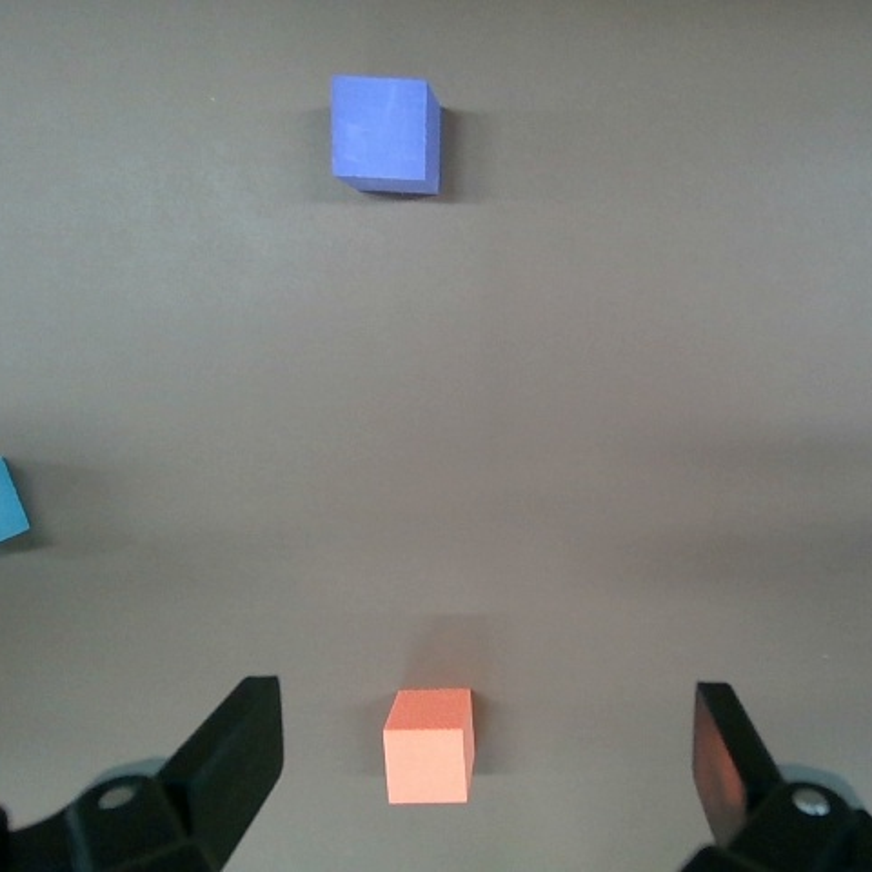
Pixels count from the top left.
How far forward until the jaws are level with the blue block at (384, 118)? In cm, please. 30 cm
How far forward until the jaws are level with the orange block at (429, 736)? In cm, please. 34 cm
Which direction, left or right, aligns the end effector with the blue block at (384, 118)? left
The gripper must shift which way to line up with the orange block at (429, 736), left or right? left
